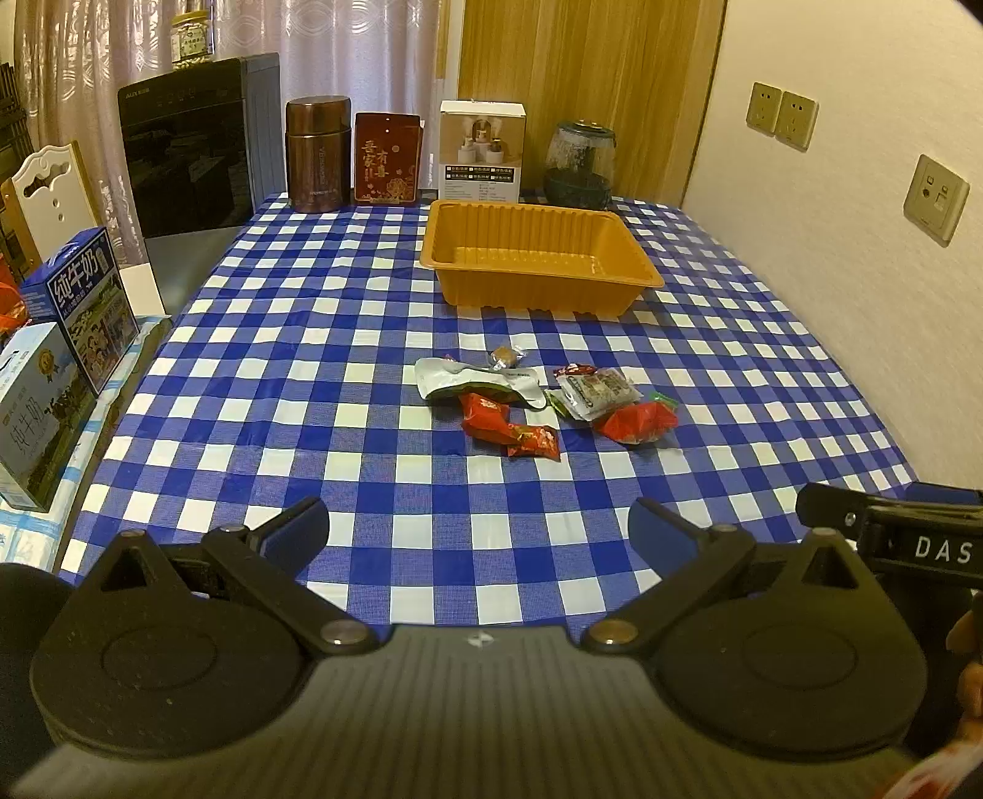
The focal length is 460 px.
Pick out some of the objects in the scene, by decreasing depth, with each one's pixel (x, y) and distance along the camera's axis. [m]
black appliance: [203, 148], 0.740 m
glass jar: [579, 172], 0.720 m
white cardboard box: [481, 143], 0.648 m
orange plastic basket: [515, 255], 0.635 m
brown metal thermos: [318, 133], 0.622 m
clear plastic snack packet: [504, 356], 0.453 m
white snack wrapper: [434, 376], 0.398 m
clear plastic snack packet: [588, 397], 0.377 m
red snack packet: [542, 440], 0.365 m
red snack packet: [635, 423], 0.358 m
red snack packet: [485, 418], 0.356 m

